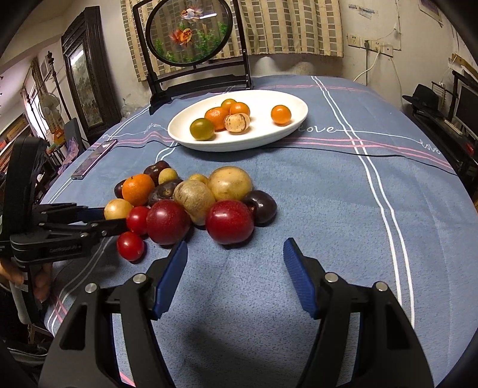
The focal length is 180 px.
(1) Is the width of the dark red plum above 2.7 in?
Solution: No.
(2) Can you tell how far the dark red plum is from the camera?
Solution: 5.4 in.
